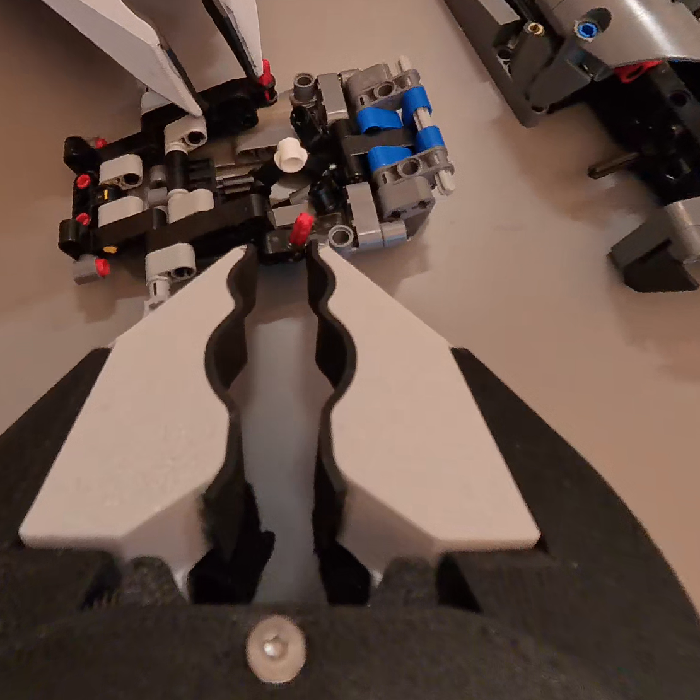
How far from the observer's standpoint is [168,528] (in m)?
0.07

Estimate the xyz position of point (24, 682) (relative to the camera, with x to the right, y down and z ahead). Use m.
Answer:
(-0.031, 0.030, 0.047)

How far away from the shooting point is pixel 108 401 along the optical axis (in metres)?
0.08

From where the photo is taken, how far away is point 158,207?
0.485ft

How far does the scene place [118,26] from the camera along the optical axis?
0.13 metres

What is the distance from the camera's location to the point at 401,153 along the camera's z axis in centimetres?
15.4

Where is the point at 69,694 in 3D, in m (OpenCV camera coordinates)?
(-0.026, 0.031, 0.047)

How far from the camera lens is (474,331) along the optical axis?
0.558 feet

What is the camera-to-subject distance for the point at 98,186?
0.513 feet

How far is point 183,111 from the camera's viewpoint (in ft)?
0.51

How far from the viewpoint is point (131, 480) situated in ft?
0.23

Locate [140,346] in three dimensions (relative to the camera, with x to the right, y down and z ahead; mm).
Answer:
(-40, -1, 90)
